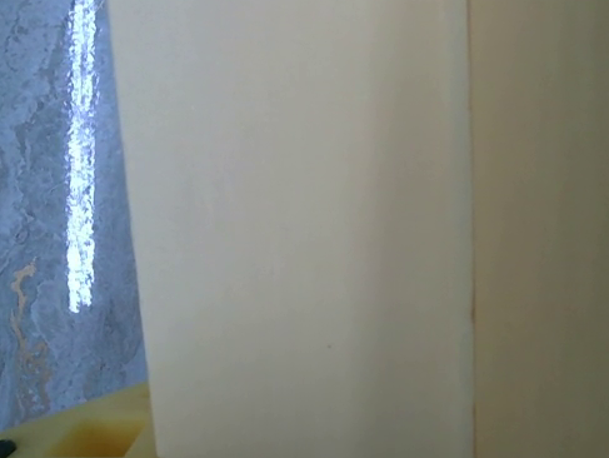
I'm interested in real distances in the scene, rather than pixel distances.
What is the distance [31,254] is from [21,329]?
0.086ft

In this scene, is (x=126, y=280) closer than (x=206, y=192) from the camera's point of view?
No

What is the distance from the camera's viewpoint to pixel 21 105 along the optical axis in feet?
0.500

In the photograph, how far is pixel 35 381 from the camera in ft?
0.555

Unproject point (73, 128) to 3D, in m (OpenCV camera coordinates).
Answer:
(-0.073, -0.032, 0.154)

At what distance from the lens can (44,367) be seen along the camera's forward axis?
0.168m

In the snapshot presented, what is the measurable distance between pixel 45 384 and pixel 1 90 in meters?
0.098

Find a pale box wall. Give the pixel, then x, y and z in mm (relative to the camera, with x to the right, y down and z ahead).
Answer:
(415, 202), at (12, -3, 52)

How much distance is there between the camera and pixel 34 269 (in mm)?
162

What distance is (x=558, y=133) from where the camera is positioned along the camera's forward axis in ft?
0.162

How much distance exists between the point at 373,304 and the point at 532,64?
0.030 metres

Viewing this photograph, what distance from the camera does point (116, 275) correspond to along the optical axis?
0.163 m

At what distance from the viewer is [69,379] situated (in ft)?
0.555

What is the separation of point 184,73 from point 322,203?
2.1cm

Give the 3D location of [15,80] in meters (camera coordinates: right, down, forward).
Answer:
(-0.090, -0.046, 0.151)

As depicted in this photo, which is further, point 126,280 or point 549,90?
point 126,280

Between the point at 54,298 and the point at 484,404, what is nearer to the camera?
the point at 484,404

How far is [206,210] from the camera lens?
0.185 feet
